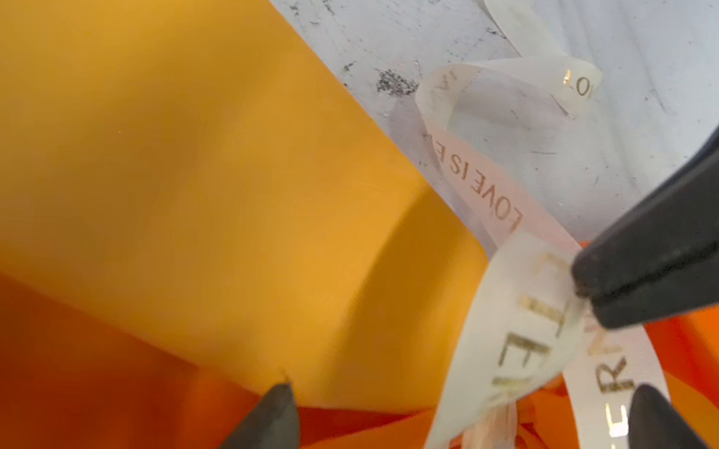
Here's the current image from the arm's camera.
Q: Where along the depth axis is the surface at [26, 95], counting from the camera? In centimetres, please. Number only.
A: 11.4
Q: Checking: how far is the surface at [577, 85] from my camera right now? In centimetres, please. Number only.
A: 26.1
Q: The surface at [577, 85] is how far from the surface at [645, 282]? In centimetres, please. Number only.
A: 21.9
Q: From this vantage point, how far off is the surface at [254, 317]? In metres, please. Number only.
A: 0.136
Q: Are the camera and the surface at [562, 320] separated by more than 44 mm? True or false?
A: true
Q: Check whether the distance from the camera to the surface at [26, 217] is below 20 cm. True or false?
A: true
